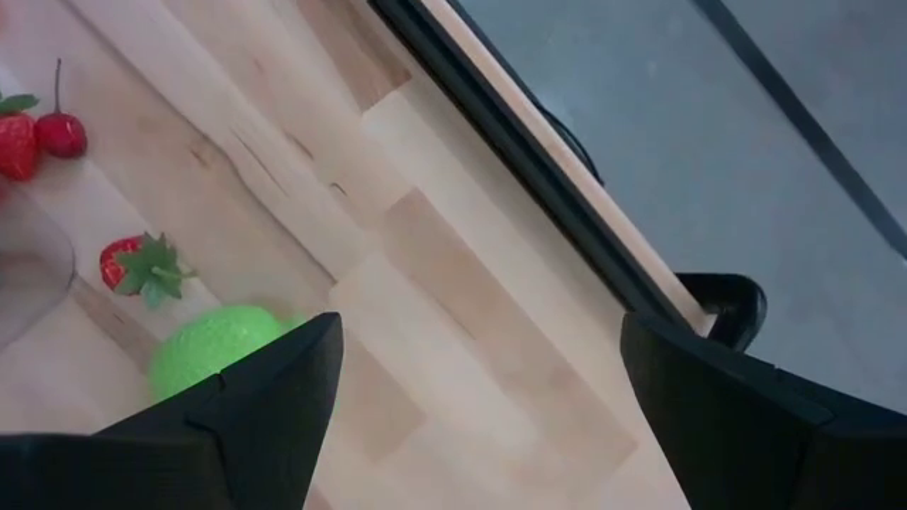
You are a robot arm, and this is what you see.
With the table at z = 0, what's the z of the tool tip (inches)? 6.9
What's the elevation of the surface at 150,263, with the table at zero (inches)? 0.9
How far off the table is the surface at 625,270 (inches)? 0.6
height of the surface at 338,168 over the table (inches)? 0.0
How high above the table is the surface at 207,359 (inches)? 1.8
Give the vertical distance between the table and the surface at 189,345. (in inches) 1.6
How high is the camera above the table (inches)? 11.1
